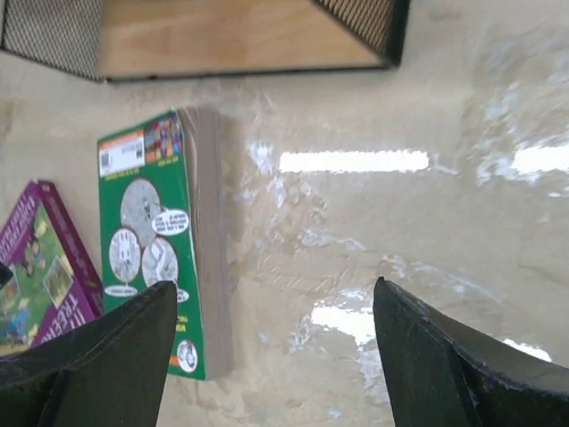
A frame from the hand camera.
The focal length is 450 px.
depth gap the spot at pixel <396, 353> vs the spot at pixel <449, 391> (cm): 3.5
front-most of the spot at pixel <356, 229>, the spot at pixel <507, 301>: spot at pixel <507, 301>
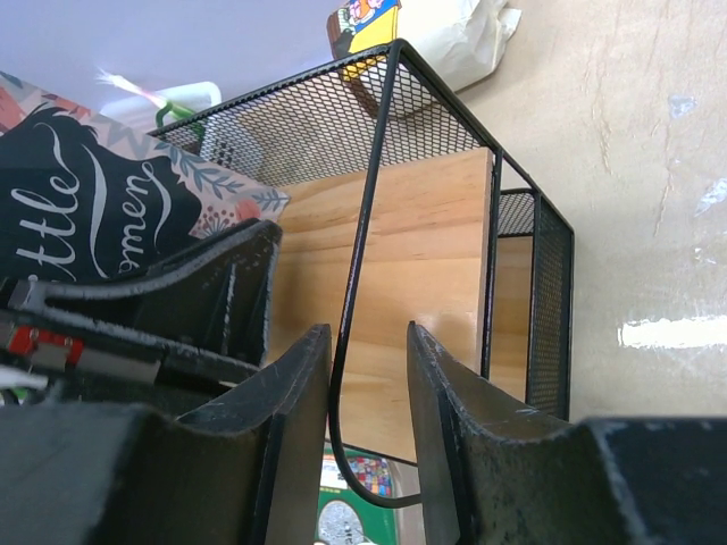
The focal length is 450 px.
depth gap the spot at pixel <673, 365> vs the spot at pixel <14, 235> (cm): 10.3
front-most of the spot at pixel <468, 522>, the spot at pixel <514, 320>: spot at pixel <468, 522>
